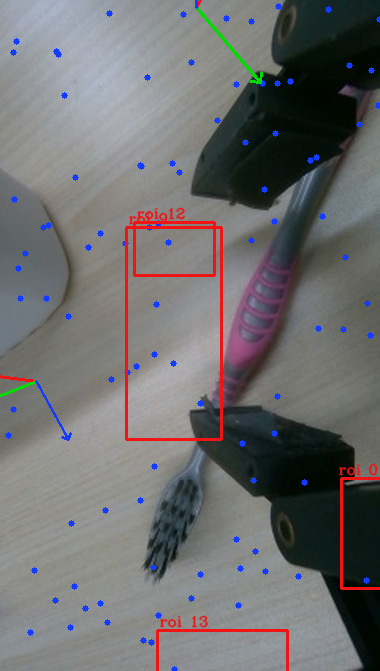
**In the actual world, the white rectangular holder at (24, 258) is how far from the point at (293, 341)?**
95 mm.

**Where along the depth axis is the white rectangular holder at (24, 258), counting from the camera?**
119 mm.

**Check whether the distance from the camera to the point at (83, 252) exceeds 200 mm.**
No.

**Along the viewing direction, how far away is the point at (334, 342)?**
104 mm.

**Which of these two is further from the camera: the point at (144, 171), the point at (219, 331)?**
The point at (144, 171).

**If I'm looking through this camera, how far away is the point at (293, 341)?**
109 mm.

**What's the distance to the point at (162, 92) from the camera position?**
143 mm.

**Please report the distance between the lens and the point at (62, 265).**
138 mm.

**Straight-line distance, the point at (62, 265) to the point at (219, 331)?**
70 mm.

